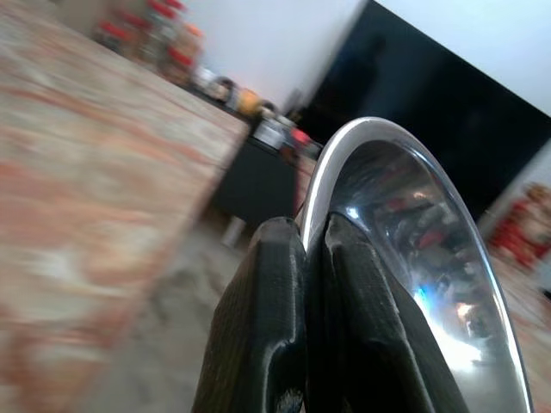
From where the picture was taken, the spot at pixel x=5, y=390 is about 0.171m away.
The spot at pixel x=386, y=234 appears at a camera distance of 0.187m.
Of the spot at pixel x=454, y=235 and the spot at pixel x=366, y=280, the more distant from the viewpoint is the spot at pixel x=454, y=235.
